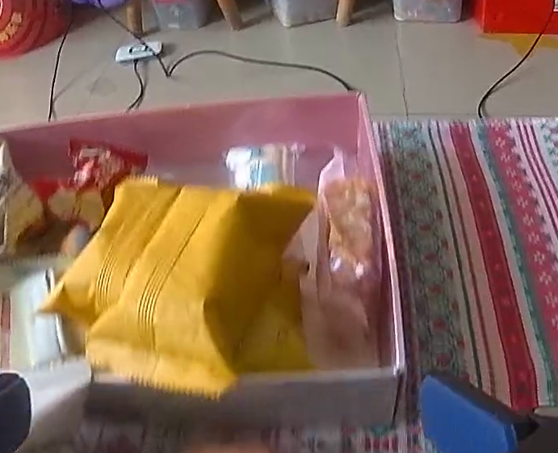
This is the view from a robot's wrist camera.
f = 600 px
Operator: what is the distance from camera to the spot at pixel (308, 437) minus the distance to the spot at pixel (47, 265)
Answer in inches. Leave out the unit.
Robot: -2.4
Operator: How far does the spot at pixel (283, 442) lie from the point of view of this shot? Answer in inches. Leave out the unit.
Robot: 9.9
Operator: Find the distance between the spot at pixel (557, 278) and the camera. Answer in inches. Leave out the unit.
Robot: 11.9
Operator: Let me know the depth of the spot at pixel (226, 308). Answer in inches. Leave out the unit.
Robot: 9.0
